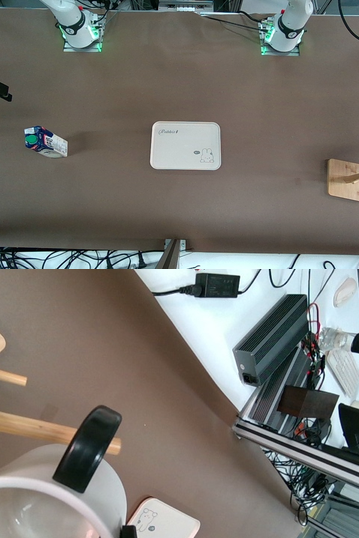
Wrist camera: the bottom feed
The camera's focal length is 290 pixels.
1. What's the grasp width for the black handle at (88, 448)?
1.7 cm.
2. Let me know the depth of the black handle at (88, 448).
13.9 cm.
